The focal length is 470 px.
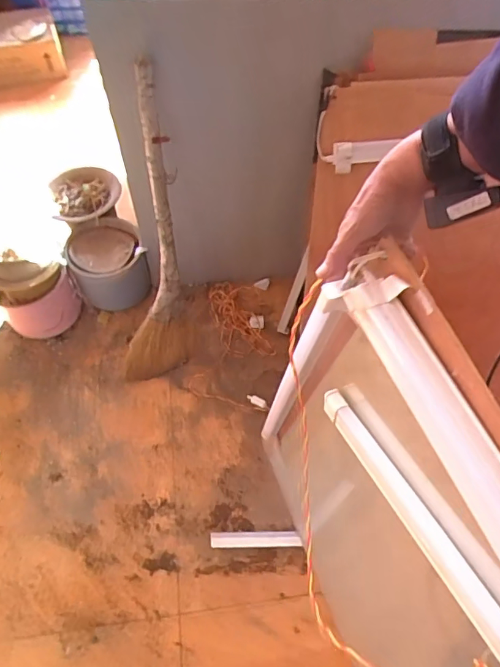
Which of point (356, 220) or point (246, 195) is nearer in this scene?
point (356, 220)

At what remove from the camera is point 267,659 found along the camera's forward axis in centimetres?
98.3

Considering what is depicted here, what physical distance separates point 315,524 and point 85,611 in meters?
0.534

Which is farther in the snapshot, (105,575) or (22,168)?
(22,168)

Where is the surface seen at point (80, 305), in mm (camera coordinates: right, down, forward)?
(-447, -74, 1250)

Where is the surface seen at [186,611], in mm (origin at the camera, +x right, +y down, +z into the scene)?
(-137, 600, 1015)

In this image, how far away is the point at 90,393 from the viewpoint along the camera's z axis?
122.1 cm

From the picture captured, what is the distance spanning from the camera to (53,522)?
1083 millimetres

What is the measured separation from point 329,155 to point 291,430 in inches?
21.29

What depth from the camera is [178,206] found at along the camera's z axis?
1.230 m

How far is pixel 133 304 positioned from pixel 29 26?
3.610 feet

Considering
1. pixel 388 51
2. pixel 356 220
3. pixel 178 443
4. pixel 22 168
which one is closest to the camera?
pixel 356 220

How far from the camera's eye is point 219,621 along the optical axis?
3.316 ft

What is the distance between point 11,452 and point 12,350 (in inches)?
10.50

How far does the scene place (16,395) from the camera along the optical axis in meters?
1.189

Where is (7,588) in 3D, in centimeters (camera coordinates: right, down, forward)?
(-52.3, 54.8, 101.9)

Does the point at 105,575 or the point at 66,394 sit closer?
the point at 105,575

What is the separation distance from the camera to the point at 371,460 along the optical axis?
1.958 feet

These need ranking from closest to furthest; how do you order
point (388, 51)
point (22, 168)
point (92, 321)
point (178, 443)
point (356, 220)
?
point (356, 220), point (388, 51), point (178, 443), point (92, 321), point (22, 168)

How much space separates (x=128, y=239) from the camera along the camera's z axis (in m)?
1.297

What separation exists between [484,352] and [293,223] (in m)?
0.650

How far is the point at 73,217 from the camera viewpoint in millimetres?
1276

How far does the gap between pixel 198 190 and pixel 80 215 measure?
13.06 inches
